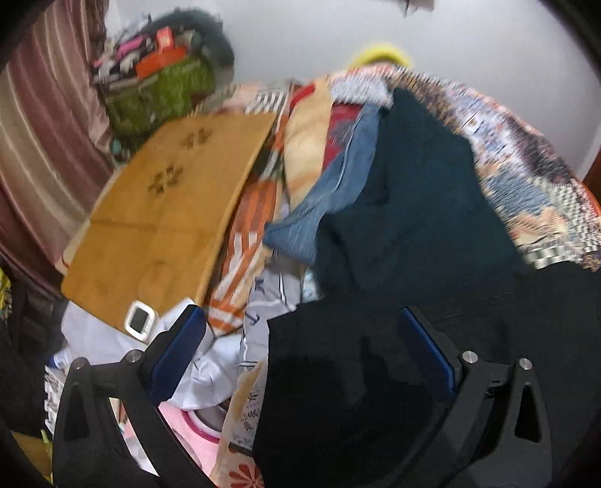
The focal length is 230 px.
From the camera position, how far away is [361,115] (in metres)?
0.307

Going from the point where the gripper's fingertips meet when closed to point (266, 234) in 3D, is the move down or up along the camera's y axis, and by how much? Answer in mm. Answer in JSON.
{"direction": "up", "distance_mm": 42}

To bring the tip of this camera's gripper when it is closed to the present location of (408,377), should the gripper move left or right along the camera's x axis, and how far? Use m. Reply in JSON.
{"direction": "right", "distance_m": 0.073}

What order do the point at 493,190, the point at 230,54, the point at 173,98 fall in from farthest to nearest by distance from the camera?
the point at 230,54 > the point at 173,98 > the point at 493,190

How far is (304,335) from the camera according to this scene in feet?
0.551

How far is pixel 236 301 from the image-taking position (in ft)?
0.925

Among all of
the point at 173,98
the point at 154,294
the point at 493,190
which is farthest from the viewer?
the point at 173,98

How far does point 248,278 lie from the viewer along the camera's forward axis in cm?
29.3

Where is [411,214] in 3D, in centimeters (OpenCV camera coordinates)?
(11.7, -2.9, 22.5)

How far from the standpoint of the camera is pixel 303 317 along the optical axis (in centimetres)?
18.2

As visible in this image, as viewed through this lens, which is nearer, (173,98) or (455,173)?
(455,173)

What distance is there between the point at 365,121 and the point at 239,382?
14.04 inches

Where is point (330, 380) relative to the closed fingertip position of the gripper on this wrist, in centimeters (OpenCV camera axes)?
(2.0, 6.0, 0.7)

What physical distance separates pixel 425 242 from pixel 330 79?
45.5cm

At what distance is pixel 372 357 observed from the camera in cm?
14.3

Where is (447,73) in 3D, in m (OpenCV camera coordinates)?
(0.826, -0.957, 0.840)

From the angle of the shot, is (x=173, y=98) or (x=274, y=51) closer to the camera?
(x=173, y=98)

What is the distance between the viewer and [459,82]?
0.858 metres

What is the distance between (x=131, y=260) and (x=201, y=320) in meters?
0.254

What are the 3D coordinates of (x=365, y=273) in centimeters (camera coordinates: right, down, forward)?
(5.6, 2.8, 19.7)

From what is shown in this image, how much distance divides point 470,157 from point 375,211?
0.242 meters

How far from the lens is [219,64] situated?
0.978 meters

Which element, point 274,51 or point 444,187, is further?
point 274,51

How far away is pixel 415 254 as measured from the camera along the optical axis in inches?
8.20

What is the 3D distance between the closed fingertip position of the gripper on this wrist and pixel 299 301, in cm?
11.1

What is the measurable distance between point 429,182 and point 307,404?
26.5 cm

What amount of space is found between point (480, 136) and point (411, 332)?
52.0 cm
